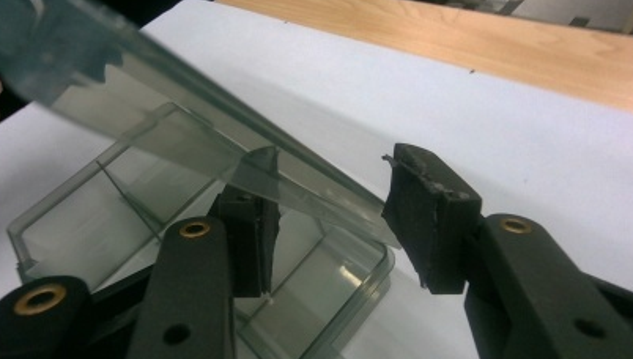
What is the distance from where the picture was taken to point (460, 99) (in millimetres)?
235

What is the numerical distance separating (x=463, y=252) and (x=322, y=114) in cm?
19.7

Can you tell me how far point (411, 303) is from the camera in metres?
0.167

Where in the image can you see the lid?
(134, 79)

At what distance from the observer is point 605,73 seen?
24.5cm

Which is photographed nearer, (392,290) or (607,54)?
(392,290)

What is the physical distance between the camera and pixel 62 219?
0.723ft

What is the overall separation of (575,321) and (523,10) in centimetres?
175.3

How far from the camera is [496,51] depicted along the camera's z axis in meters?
0.287

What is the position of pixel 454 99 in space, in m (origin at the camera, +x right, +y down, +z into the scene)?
(0.094, -0.054, 0.236)

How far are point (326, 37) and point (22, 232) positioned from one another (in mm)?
280

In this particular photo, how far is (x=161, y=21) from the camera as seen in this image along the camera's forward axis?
452 mm

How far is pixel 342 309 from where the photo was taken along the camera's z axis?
0.133 metres

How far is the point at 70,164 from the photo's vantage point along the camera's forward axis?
11.91 inches

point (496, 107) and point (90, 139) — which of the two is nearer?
point (496, 107)

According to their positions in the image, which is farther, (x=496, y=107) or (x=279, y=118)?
(x=279, y=118)

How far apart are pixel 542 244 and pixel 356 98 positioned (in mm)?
207

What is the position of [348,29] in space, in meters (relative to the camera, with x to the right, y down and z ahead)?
(0.034, -0.158, 0.361)
